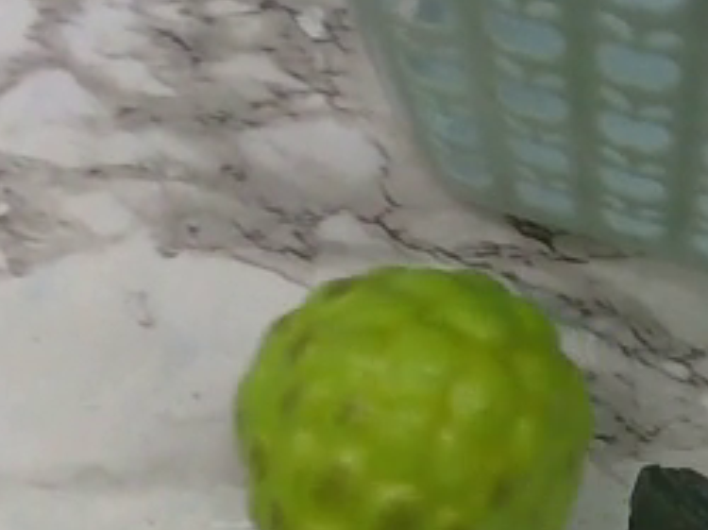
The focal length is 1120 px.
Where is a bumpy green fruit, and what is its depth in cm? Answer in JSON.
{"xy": [412, 403], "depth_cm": 20.4}
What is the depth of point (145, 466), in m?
0.295
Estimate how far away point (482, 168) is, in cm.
27.0
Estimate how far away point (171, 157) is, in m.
0.330
